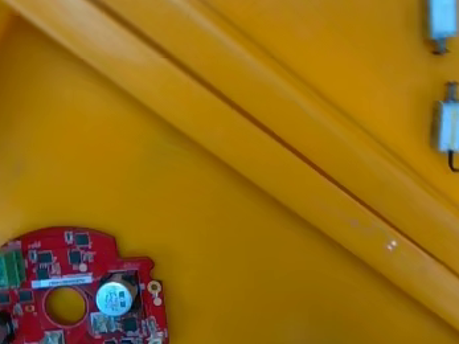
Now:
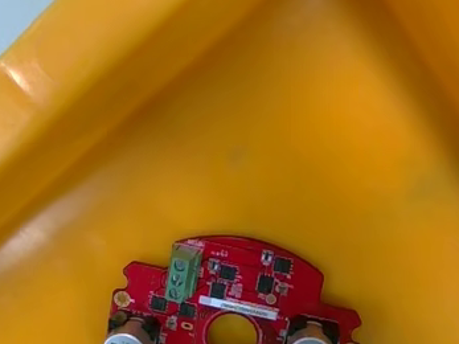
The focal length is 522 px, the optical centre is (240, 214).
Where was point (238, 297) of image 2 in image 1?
[59, 273]
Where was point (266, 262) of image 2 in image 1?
[69, 241]
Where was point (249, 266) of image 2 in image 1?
[58, 248]
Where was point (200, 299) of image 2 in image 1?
[32, 284]
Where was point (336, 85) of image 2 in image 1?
[66, 98]
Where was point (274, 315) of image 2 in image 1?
[90, 279]
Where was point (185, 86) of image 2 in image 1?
out of view
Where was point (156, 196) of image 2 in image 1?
out of view
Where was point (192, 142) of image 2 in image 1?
out of view
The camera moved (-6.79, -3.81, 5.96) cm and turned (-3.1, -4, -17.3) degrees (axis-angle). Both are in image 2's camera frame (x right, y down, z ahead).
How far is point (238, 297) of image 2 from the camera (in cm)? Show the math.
Match in image 1: (59, 273)
Lens distortion: small
Without the rotation = (59, 273) rotated by (3.1, 4, 17.3) degrees = (94, 194)
Disparity in x = 94 - 238 = -144 px
Pixels from centre = 94 - 240 = -146 px
Depth = (focal length * move right - pixels from centre * move ahead) / disparity = (522 * (-6.79) - (-146) * 5.96) / (-144) = (-3544.38 - (-870.16)) / (-144) = -2674.22 / (-144) = 18.6 cm
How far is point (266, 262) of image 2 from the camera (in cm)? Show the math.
Match in image 1: (69, 241)
Lens distortion: small
Without the rotation = (69, 241) rotated by (3.1, 4, 17.3) degrees = (112, 167)
Disparity in x = 112 - 266 = -154 px
Pixels from centre = 112 - 240 = -128 px
Depth = (focal length * move right - pixels from centre * move ahead) / disparity = (522 * (-6.79) - (-128) * 5.96) / (-154) = (-3544.38 - (-762.88)) / (-154) = -2781.5 / (-154) = 18.1 cm
